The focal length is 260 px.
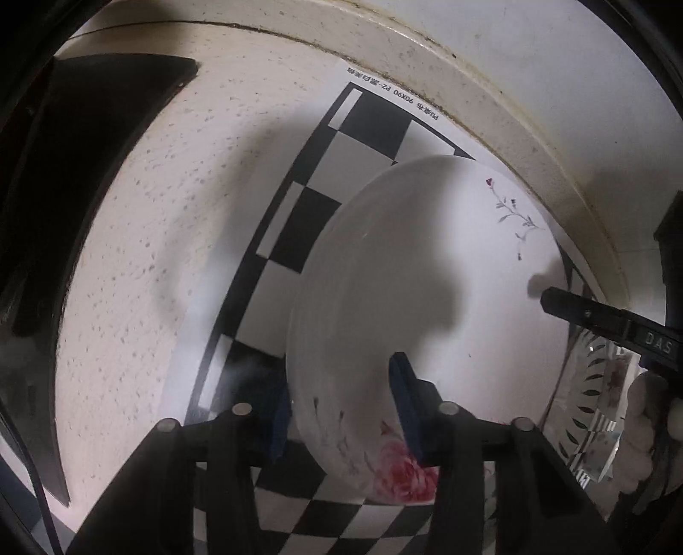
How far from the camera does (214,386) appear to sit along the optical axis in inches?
4.70

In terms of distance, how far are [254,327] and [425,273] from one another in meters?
0.10

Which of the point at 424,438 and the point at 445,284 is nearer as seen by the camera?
the point at 424,438

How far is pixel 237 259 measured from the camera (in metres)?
0.12

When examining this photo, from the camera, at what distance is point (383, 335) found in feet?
0.44

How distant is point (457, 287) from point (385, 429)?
9.2cm

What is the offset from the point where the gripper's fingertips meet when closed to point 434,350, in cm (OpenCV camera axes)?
(5.4, 0.1, 1.2)

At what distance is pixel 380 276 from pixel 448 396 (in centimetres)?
8.4

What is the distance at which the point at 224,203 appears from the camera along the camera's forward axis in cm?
12.1

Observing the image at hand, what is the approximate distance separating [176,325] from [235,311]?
3.5cm

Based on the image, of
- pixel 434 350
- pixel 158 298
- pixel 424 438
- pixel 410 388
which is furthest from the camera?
pixel 434 350

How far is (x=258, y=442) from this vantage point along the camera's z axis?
0.07 metres

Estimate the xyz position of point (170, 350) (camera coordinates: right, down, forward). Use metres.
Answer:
(-0.092, 0.033, 0.116)

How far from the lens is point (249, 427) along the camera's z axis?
0.07 meters

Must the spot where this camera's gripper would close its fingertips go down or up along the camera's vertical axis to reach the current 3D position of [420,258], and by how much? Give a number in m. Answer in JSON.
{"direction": "up", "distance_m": 0.052}

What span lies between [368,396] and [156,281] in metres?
0.13

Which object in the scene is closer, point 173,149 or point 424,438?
point 424,438

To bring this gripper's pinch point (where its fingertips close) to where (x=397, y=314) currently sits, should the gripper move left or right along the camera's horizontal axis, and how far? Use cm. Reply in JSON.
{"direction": "right", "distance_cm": 3.0}

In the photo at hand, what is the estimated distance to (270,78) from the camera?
0.408 ft

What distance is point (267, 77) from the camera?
0.406 feet

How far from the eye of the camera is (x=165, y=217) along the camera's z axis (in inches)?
4.44

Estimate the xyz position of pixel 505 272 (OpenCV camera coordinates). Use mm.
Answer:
(108, -11, 149)

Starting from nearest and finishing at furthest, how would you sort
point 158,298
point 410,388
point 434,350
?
point 410,388
point 158,298
point 434,350

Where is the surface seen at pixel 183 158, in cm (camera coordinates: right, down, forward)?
(-8.8, -7.3, 11.3)

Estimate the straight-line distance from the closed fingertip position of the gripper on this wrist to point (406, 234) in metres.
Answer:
0.07

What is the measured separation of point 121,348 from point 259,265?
0.10 metres
